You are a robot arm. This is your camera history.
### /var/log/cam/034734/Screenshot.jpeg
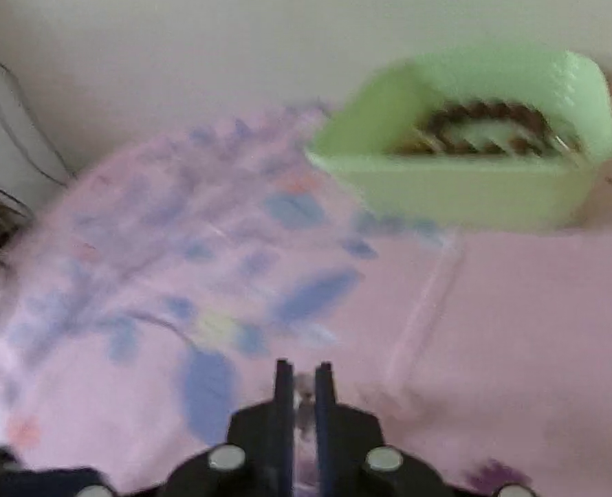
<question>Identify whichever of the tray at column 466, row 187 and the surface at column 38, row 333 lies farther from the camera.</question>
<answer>The surface at column 38, row 333.</answer>
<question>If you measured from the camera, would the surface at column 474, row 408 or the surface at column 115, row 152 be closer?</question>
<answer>The surface at column 474, row 408.</answer>
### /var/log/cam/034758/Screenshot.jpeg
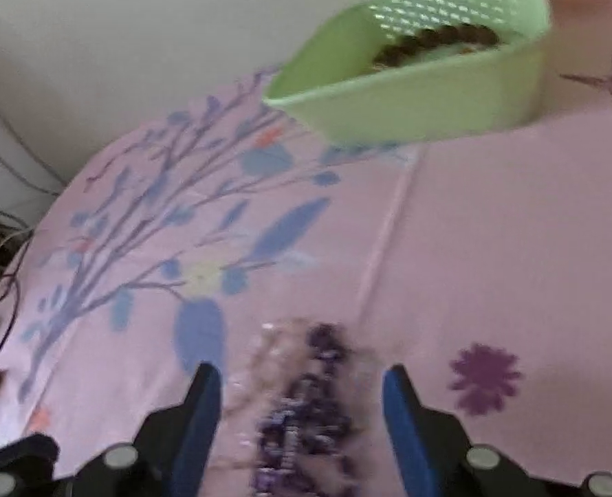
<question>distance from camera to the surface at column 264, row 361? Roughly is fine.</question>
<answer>7 inches.</answer>
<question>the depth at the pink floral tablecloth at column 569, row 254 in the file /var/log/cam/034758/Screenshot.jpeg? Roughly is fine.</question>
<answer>6 inches.</answer>
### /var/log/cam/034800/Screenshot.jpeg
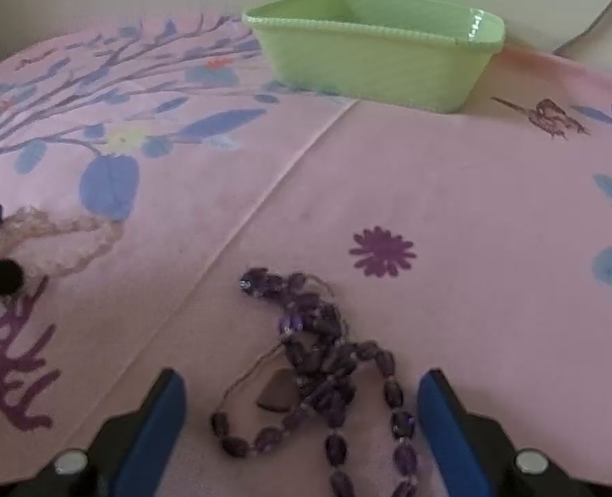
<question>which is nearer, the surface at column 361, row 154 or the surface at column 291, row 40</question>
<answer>The surface at column 361, row 154.</answer>
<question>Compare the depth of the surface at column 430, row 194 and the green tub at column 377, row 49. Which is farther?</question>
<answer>The green tub at column 377, row 49.</answer>
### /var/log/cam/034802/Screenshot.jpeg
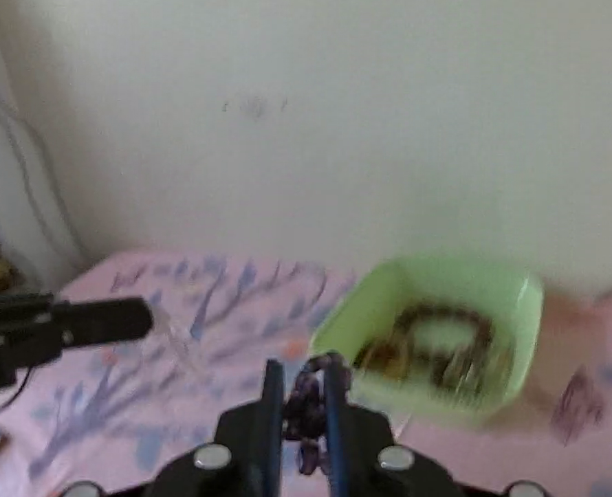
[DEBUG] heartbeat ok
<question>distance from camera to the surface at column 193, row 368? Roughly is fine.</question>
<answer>17 inches.</answer>
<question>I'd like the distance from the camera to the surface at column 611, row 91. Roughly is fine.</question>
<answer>10 inches.</answer>
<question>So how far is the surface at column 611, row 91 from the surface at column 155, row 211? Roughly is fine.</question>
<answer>24 inches.</answer>
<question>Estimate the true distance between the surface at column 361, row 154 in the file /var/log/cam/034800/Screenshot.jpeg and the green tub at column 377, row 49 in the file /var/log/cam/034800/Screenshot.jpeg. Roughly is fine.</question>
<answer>3 inches.</answer>
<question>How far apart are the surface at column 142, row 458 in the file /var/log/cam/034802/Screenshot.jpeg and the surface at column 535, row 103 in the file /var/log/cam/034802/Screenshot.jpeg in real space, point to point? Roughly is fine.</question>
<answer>18 inches.</answer>
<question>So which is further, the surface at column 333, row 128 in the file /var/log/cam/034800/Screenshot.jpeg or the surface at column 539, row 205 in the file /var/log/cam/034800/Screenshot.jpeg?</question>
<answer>The surface at column 333, row 128 in the file /var/log/cam/034800/Screenshot.jpeg.</answer>
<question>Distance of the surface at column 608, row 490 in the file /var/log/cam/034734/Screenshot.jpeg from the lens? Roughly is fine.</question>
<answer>4 inches.</answer>
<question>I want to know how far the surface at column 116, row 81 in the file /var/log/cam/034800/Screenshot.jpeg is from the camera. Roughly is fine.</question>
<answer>13 inches.</answer>
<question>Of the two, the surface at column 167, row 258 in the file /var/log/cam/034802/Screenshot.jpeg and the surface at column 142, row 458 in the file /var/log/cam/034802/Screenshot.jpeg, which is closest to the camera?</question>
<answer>The surface at column 142, row 458 in the file /var/log/cam/034802/Screenshot.jpeg.</answer>
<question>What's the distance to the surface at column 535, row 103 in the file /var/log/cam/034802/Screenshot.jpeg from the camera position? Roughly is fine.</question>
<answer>11 inches.</answer>
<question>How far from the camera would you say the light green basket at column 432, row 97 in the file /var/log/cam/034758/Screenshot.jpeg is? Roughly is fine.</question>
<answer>8 inches.</answer>
